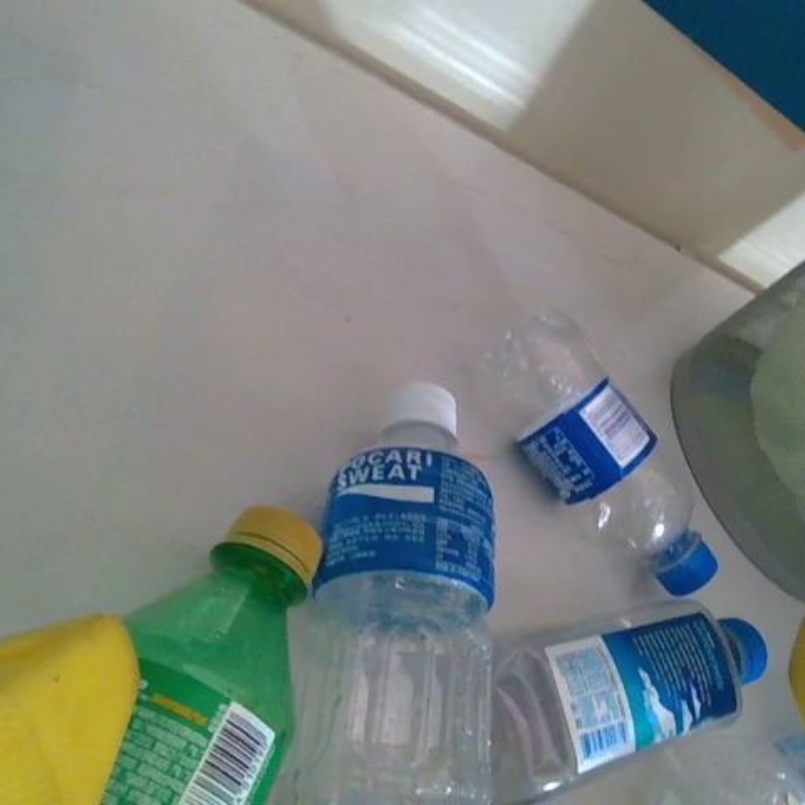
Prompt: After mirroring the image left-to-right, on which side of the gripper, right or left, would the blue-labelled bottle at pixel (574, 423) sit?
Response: left

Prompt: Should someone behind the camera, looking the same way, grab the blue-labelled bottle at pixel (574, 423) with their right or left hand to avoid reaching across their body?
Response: right

